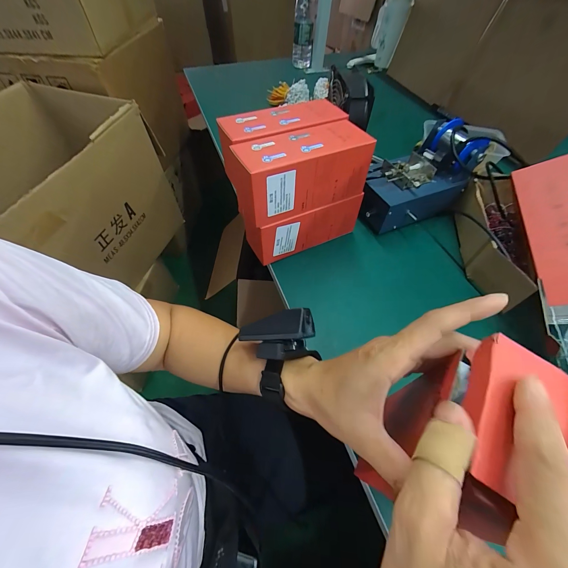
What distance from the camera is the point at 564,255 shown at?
12.93 inches

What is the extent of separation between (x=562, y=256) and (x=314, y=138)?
345mm

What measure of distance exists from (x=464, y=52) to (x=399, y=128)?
25.2cm

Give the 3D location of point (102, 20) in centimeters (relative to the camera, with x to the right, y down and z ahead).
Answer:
(-55.4, -80.3, 81.1)

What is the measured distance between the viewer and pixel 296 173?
340 millimetres

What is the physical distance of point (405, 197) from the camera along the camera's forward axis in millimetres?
453

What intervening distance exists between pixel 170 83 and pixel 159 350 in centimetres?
118.4

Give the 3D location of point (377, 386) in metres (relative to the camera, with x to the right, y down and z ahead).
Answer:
(0.064, 0.070, 0.182)

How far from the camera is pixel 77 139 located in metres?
0.772

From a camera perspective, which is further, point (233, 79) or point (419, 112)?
point (233, 79)

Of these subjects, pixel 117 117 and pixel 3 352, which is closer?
pixel 3 352

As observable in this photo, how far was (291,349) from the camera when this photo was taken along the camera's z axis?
23.8 centimetres

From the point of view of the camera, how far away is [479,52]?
0.734 metres

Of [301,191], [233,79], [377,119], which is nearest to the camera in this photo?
[301,191]

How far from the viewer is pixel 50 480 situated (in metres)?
0.141

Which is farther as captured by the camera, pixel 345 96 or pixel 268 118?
pixel 345 96

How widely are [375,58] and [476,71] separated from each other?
37.3 cm

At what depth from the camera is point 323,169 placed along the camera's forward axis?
356 mm

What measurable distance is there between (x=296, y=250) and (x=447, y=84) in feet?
2.876

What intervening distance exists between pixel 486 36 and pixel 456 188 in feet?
1.881

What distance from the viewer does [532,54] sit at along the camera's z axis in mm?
517

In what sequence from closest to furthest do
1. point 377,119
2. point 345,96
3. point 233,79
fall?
point 345,96, point 377,119, point 233,79

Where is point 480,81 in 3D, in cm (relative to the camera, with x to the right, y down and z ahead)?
(61.7, -63.5, 83.7)
